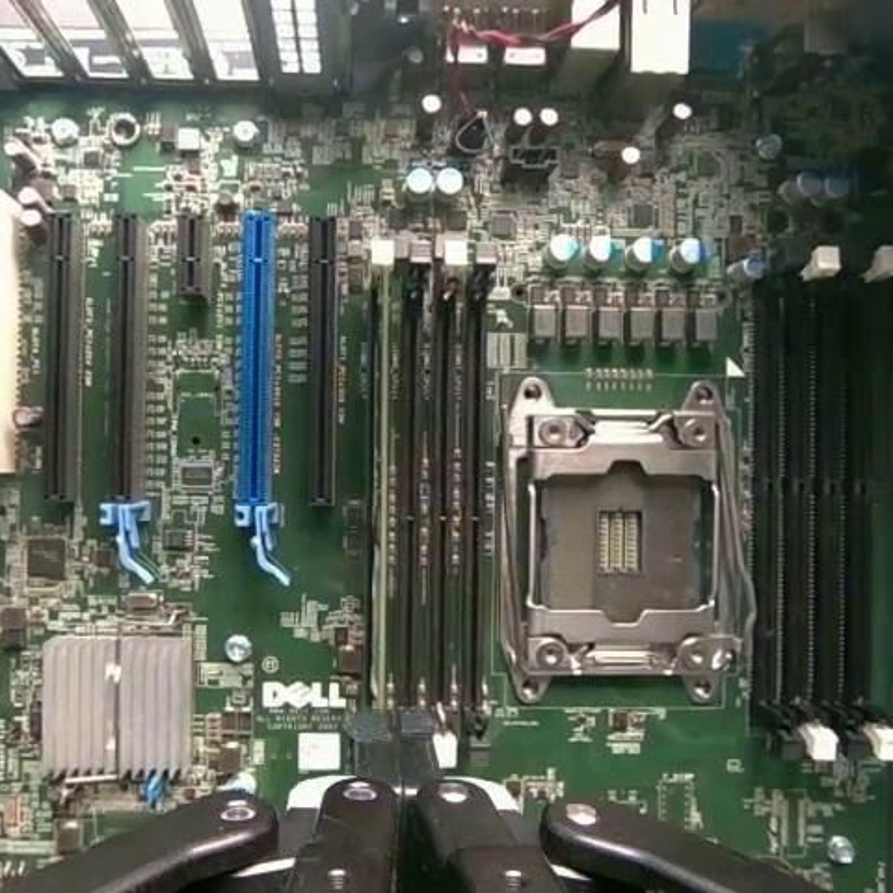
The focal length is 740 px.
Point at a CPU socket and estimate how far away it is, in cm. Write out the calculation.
Pixel: (620, 531)
Endpoints: (620, 410), (620, 676)
Apparent span = 676 - 410 = 266 px
Actual span ~ 8.4 cm
Depth = focal length * actual span / apparent span = 740 * 8.4 / 266 = 23.4 cm
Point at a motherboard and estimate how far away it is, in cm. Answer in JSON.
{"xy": [421, 400], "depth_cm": 23.6}
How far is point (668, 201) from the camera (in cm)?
23.9
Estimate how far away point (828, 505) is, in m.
0.23
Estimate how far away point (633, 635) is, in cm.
23.1
